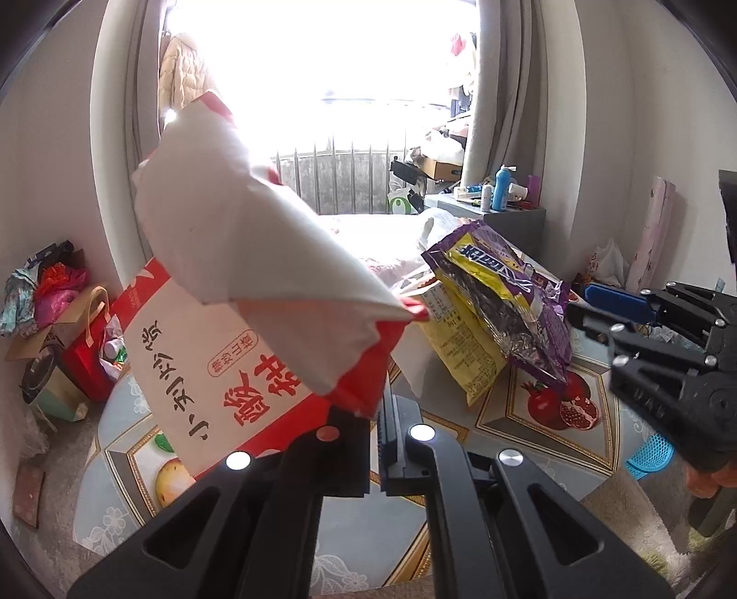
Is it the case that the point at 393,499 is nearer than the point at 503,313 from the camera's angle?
Yes

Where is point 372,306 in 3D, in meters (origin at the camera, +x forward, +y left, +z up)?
(0.069, -0.001, 0.001)

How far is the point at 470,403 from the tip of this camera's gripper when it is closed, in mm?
100

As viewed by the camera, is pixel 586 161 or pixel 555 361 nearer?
pixel 555 361

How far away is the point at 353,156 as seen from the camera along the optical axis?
2060 mm

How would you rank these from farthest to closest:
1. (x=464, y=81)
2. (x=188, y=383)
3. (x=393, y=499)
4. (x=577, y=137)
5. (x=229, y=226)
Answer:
(x=464, y=81)
(x=577, y=137)
(x=393, y=499)
(x=188, y=383)
(x=229, y=226)

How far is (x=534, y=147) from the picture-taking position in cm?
119.7

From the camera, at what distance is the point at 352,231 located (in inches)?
21.19

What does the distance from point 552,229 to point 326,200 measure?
1725mm

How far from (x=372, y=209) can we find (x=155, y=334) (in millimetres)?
2410

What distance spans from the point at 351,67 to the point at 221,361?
253.5cm

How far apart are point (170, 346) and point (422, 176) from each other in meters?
1.886

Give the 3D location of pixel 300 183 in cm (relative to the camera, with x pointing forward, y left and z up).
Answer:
(209.3, 55.5, 103.6)

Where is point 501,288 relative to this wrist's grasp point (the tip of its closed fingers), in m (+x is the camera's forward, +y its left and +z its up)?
(0.043, -0.088, 0.050)

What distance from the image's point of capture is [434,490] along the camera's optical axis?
61mm

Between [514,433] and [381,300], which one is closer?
[381,300]

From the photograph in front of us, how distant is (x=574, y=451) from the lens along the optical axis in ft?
0.499

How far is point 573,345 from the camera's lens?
25.2cm

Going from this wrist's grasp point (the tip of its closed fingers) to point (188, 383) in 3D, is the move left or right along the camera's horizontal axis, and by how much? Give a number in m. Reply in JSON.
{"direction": "left", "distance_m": 0.082}

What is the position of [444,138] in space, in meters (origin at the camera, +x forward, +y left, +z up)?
(1.403, -0.444, 1.011)

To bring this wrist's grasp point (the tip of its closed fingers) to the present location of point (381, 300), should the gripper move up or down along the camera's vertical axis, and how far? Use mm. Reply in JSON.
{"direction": "up", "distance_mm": 37}

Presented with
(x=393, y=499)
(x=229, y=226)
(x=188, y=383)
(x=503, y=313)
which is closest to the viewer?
(x=229, y=226)

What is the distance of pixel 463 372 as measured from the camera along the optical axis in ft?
0.602

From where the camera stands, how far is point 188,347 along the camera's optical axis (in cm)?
11.3

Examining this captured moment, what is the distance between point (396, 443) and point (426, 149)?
1.757 m

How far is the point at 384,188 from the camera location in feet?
7.409

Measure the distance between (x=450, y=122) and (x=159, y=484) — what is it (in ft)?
6.963
